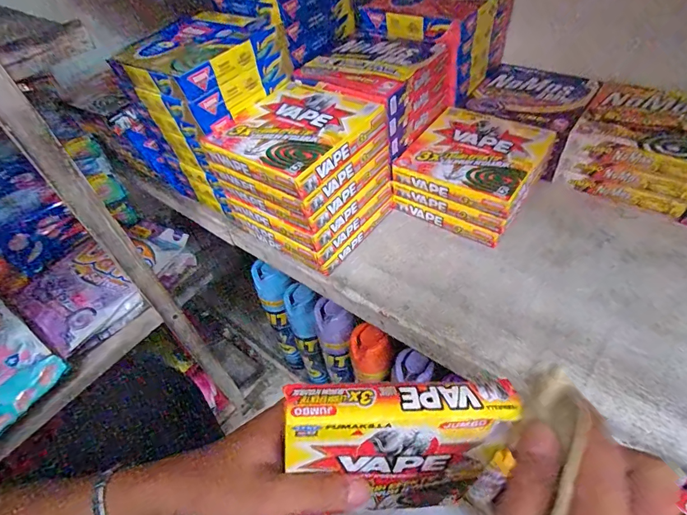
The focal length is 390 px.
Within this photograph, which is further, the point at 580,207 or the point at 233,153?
the point at 580,207

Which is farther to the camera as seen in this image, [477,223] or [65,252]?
[65,252]

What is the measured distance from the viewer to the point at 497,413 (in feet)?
0.711

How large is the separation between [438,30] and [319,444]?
453 millimetres

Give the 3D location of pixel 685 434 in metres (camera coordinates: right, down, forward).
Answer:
(0.255, 0.132, 0.290)

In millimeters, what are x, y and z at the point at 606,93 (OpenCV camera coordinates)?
(325, -203, 481)

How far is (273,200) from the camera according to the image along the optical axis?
0.376 meters

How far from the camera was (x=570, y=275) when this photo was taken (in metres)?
0.391

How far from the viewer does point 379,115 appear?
0.382 metres

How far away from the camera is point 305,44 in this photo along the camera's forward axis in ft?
1.487

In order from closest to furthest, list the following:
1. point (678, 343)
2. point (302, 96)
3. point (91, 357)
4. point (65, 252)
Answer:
point (678, 343) < point (302, 96) < point (91, 357) < point (65, 252)

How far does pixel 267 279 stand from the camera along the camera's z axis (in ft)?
2.055

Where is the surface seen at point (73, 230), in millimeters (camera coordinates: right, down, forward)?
(-401, -40, 579)

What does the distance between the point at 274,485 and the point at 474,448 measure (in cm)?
12.4

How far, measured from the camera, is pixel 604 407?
30.8 cm

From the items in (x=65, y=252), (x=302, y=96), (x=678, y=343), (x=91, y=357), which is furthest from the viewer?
(x=65, y=252)

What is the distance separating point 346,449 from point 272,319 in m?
0.474

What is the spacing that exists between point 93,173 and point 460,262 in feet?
1.759

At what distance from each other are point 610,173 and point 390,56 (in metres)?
0.280

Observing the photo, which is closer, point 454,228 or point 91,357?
point 454,228

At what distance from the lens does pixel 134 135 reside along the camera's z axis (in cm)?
49.6

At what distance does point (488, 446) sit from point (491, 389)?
0.040 meters

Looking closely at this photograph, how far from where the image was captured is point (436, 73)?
0.441 meters
